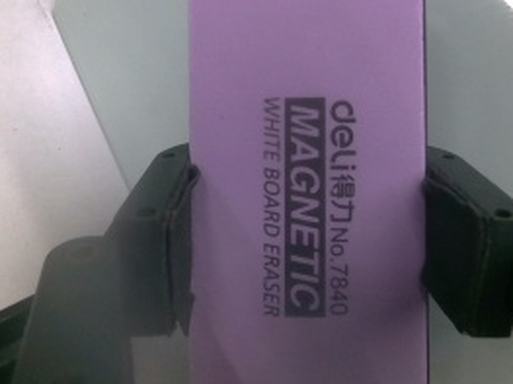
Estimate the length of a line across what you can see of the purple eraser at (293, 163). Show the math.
Real size ≈ 4.6 cm
Endpoints: (194, 163), (424, 163)
Size in the image = 424 - 194 = 230 px
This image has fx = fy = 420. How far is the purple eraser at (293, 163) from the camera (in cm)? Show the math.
Distance from the camera = focal length × real size / size in the image = 420 × 4.6 / 230 = 8.4 cm
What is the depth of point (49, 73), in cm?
17.5
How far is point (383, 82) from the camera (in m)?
0.08
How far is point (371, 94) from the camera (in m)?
0.08
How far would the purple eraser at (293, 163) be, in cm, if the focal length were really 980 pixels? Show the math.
Distance from the camera = focal length × real size / size in the image = 980 × 4.6 / 230 = 19.6 cm
